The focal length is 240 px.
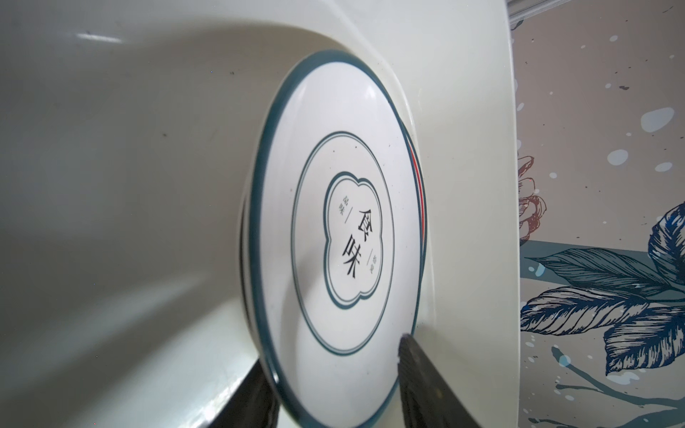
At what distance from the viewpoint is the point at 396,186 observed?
7.63 inches

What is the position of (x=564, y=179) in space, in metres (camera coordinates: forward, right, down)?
(0.450, 0.419, -0.050)

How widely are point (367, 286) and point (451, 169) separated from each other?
0.128 m

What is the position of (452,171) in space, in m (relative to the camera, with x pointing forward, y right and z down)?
(0.218, 0.101, -0.032)

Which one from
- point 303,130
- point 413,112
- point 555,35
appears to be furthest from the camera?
point 555,35

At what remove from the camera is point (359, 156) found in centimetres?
15.3

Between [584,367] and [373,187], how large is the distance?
66.8 centimetres

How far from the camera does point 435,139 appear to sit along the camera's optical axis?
0.705 ft

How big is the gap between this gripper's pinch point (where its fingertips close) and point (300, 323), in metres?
0.027

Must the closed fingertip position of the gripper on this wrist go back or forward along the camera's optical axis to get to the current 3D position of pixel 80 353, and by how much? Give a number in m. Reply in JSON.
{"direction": "back", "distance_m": 0.022}

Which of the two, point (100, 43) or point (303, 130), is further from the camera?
point (303, 130)

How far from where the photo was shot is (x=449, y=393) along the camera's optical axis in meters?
0.066

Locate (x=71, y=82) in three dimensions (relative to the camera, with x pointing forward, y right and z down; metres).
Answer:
(0.065, -0.073, -0.032)

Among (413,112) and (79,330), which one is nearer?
(79,330)

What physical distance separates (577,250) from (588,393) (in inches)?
11.67

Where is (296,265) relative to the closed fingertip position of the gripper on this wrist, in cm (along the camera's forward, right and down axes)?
(2.0, -2.0, -2.6)

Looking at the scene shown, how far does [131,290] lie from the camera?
8.0 centimetres

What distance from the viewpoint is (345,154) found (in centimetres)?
14.3

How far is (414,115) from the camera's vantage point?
212 mm

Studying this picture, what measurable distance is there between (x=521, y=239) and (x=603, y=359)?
0.834 feet

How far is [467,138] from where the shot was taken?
20.2cm

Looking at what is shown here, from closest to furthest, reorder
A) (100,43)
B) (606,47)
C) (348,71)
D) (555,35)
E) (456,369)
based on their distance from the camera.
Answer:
1. (100,43)
2. (348,71)
3. (456,369)
4. (606,47)
5. (555,35)

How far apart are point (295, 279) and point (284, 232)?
0.022m

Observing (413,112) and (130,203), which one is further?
(413,112)

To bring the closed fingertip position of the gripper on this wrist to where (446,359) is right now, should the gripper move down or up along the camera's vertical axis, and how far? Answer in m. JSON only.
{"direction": "down", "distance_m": 0.095}

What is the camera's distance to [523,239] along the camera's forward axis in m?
0.519

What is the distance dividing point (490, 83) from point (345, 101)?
115 millimetres
